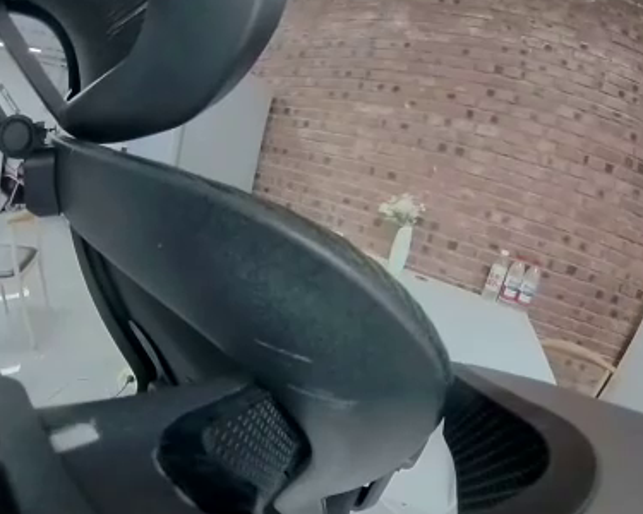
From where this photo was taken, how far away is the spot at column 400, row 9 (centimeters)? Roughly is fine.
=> About 96cm
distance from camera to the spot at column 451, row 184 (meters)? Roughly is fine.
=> About 1.01m
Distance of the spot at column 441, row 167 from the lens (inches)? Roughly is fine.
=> About 40in
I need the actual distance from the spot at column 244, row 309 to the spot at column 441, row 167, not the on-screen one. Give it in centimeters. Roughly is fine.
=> About 117cm
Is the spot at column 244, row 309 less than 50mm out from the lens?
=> No
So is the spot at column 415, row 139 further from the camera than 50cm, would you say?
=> Yes
